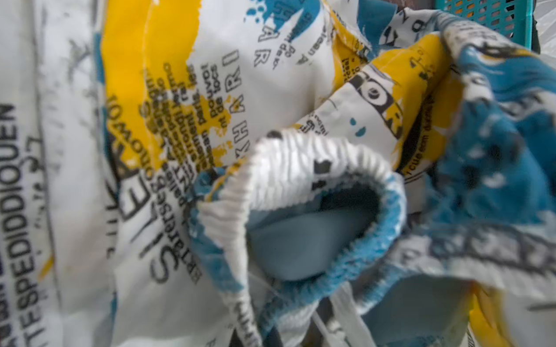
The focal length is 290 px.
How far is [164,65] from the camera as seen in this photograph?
8.0cm

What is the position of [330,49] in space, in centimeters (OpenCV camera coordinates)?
(2.3, -5.3, 13.8)

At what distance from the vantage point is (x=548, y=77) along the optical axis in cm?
10.0

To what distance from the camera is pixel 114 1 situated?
6.7 cm

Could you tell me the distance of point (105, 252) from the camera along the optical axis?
0.245 ft

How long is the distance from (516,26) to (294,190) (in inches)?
16.42

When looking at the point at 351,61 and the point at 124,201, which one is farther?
the point at 351,61

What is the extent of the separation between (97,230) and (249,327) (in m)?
0.045

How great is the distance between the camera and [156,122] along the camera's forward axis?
8.0 cm

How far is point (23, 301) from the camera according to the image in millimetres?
64

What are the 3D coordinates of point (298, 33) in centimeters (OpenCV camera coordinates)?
(0.8, -5.3, 12.1)

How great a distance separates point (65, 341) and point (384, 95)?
0.422 feet

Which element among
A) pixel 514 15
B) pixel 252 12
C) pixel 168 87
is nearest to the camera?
pixel 168 87

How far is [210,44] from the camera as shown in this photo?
9.3cm

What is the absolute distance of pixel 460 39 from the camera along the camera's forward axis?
0.125 meters

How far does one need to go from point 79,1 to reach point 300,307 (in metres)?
0.091

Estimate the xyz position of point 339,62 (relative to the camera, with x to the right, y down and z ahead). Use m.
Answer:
(0.030, -0.052, 0.150)

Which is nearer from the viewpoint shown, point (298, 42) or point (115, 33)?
point (115, 33)

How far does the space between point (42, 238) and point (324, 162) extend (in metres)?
0.069

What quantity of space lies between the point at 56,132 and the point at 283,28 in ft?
0.280

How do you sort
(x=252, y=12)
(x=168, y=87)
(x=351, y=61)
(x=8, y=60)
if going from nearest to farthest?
(x=8, y=60) < (x=168, y=87) < (x=252, y=12) < (x=351, y=61)

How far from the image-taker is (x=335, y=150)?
0.074 meters
